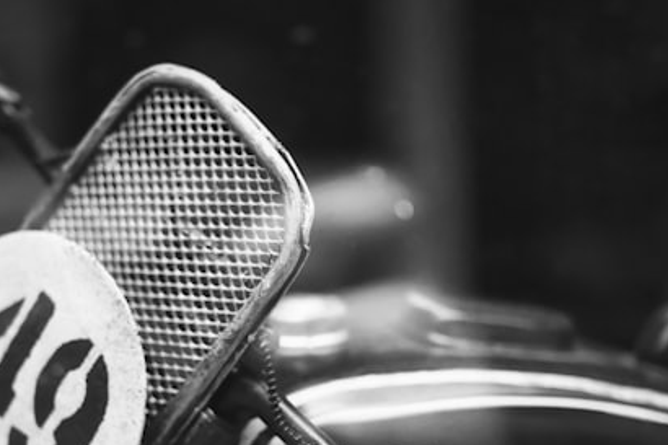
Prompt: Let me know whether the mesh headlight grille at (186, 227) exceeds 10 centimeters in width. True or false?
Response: True.

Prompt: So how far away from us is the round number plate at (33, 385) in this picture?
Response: 123.6 centimeters.

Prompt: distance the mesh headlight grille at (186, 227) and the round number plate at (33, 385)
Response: 16.4 centimeters.

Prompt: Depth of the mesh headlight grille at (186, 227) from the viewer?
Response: 122.5 centimeters.

